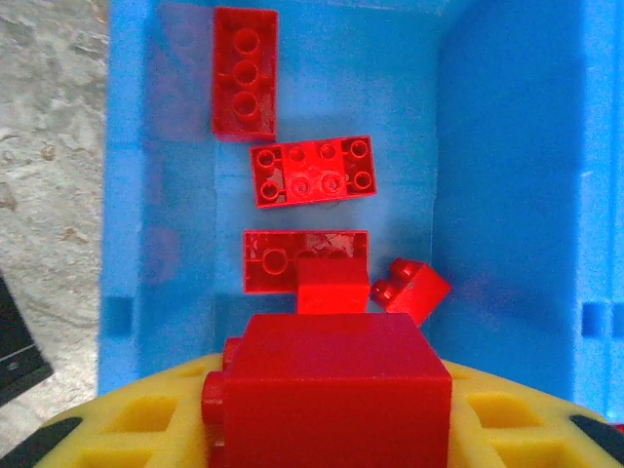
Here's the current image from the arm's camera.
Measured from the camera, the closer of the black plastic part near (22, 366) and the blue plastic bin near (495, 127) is the blue plastic bin.
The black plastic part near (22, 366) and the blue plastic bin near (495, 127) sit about 25.7 centimetres from each other.
